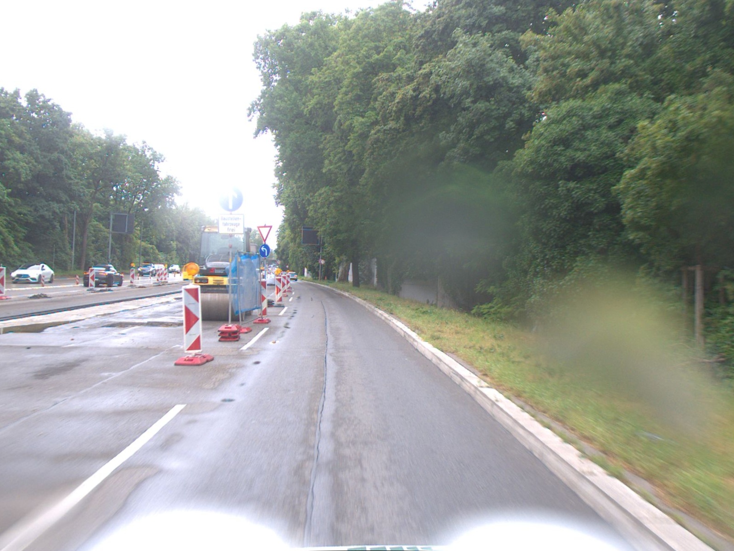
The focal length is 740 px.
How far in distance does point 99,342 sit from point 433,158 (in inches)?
738

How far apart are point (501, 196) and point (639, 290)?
6.59 m

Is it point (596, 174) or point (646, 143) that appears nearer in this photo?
point (646, 143)

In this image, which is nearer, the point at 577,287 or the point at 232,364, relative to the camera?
the point at 232,364

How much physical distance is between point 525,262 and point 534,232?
2234 mm

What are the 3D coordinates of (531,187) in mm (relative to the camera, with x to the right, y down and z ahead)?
(3581, -1844, 16172)

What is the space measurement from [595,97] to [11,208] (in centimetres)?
5522

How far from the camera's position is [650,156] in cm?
1422

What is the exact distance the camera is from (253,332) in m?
18.5

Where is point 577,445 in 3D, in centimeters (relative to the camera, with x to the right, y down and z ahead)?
(173, 133, 609)

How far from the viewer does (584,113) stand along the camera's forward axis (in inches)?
603

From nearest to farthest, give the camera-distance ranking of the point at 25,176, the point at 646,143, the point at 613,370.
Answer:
the point at 613,370, the point at 646,143, the point at 25,176

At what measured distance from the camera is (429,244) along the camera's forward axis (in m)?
28.1

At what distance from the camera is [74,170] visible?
71185 millimetres

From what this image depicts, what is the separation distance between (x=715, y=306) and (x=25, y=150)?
62.2 m

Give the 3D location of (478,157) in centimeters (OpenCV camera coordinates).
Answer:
(444, -445, 2938)

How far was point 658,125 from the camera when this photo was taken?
46.4 ft

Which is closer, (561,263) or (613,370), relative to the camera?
(613,370)

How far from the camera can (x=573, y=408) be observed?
23.7ft

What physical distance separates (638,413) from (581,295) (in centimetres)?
947

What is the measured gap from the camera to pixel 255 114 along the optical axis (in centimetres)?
6810

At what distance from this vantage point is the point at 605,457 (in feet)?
18.3

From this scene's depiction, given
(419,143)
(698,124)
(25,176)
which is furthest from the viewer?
(25,176)
